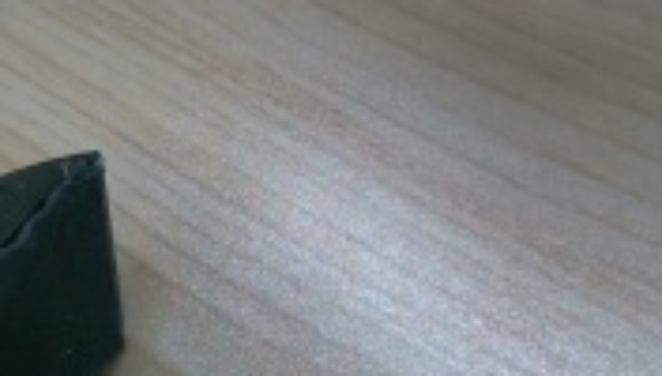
Input: Distance of pixel column 193, row 317 from the lens?
Output: 102 millimetres
Input: Estimate how far from the lens pixel column 317, row 231 is.
Output: 104 millimetres
Input: what is distance of pixel column 362, row 62 to the camera
Output: 113 millimetres
Input: Please report the distance between the lens and pixel column 517, row 280.
Output: 98 millimetres
Input: Measure the straight-line distance from pixel column 362, row 62 to pixel column 193, row 317.
Output: 40 millimetres
Input: I'm checking: pixel column 581, row 182 further than 50 millimetres from the camera? Return a boolean.
Output: true
